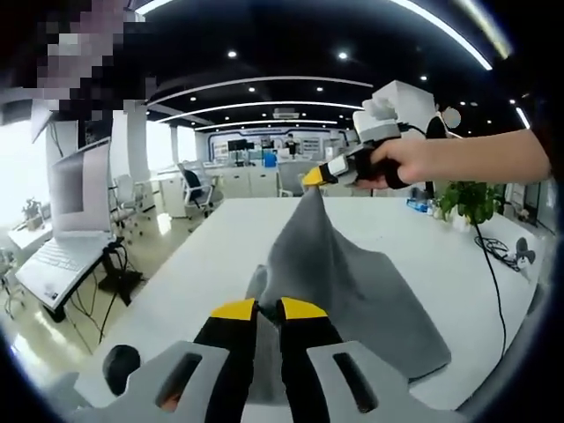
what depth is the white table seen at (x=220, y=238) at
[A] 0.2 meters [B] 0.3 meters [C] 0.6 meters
[C]
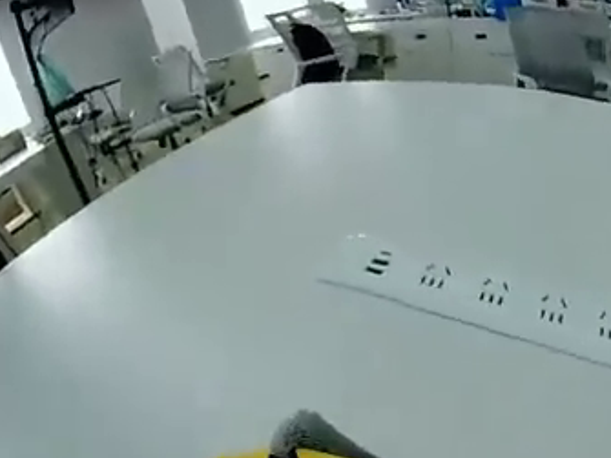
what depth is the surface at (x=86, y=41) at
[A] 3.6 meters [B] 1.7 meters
[A]
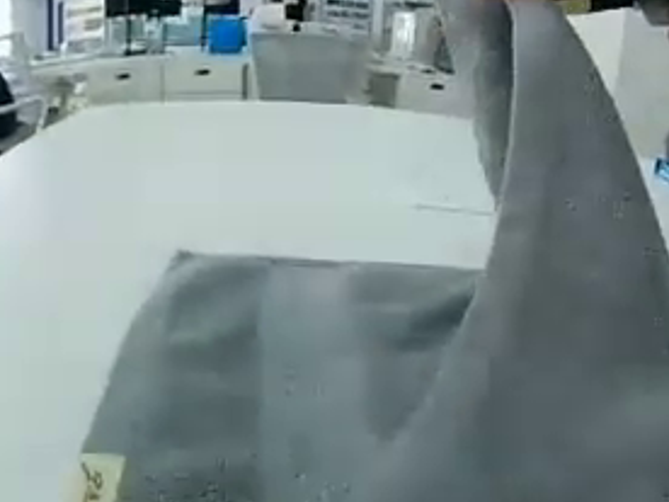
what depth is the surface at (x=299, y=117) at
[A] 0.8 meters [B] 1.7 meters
[A]
